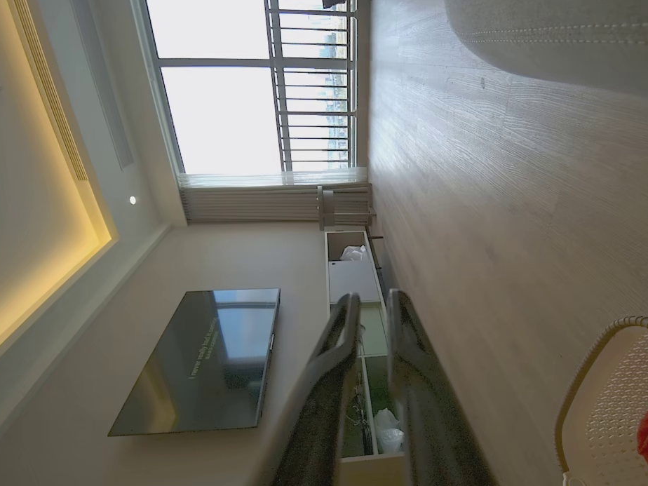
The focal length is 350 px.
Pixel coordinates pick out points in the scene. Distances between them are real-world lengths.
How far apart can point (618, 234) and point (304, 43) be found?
3704mm

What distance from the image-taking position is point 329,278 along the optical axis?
2265mm

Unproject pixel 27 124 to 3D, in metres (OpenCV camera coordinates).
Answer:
(-2.240, -0.900, 2.903)

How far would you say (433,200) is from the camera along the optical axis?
4.979ft

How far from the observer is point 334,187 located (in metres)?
3.574

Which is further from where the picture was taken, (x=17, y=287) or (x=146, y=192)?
(x=146, y=192)

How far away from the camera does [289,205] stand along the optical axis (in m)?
3.960

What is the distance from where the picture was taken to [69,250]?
3164mm

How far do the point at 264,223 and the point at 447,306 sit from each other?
2.943 m

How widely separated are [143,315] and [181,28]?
9.004 feet

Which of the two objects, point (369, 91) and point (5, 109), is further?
point (369, 91)

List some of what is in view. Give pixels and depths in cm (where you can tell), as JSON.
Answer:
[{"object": "low cabinet", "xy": [351, 274], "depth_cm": 228.6}, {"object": "dark TV", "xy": [203, 359], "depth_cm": 224.4}, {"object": "bright window", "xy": [224, 99]}]

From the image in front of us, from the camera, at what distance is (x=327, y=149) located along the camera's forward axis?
399.7 cm

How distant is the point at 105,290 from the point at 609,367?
360.1 centimetres

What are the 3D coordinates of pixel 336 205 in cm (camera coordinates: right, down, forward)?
(13.8, -36.8, 355.0)

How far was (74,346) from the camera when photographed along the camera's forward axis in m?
2.622

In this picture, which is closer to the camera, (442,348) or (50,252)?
(442,348)

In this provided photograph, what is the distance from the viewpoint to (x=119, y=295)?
122.50 inches
